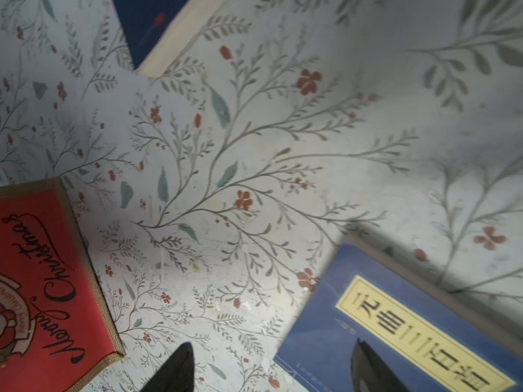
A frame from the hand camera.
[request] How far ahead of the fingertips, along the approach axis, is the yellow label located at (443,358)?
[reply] Still 3.8 centimeters.
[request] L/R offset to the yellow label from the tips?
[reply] Should be 10.1 centimeters right.
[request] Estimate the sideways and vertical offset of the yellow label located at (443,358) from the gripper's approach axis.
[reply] It's 10.1 centimeters right and 5.1 centimeters down.
